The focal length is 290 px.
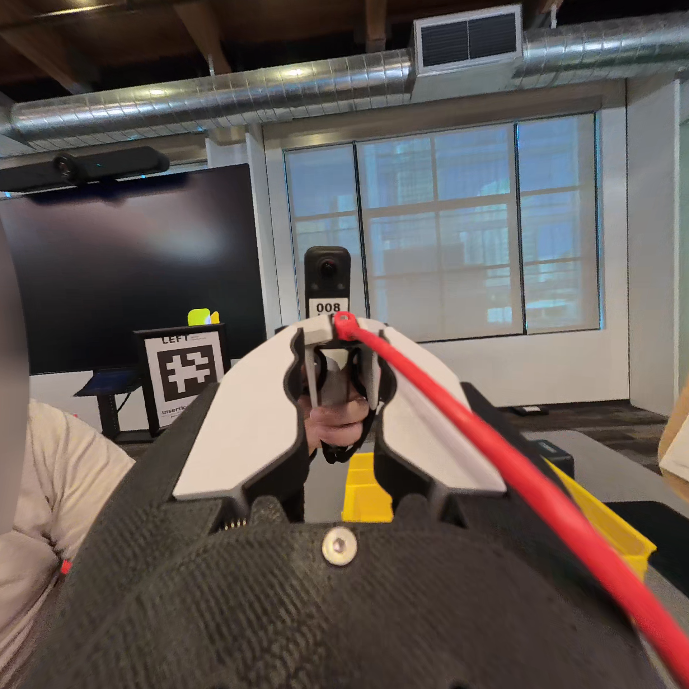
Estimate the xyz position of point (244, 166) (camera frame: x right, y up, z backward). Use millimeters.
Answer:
(-491, 871, -1416)

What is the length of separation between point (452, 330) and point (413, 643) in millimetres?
3118

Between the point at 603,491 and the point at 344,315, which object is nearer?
the point at 344,315

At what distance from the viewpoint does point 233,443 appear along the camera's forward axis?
7.3cm

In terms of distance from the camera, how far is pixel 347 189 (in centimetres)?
290.9

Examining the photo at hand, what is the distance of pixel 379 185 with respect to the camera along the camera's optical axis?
9.471 feet

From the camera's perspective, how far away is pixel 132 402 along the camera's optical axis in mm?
2719

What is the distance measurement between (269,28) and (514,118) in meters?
2.254

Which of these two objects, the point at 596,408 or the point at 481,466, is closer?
the point at 481,466

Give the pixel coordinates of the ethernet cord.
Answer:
[484, 440]

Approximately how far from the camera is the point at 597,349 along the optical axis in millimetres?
2798

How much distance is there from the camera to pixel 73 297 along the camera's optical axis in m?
1.539

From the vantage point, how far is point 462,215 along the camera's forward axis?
2.865 m

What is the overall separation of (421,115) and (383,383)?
3.463m

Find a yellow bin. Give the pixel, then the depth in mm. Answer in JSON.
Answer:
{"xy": [367, 492], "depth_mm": 469}

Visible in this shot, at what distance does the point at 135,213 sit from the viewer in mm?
1479

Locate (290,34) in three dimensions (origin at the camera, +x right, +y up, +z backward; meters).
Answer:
(-0.445, 2.571, -2.399)

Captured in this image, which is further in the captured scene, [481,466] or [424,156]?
[424,156]

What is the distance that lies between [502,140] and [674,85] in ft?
3.789
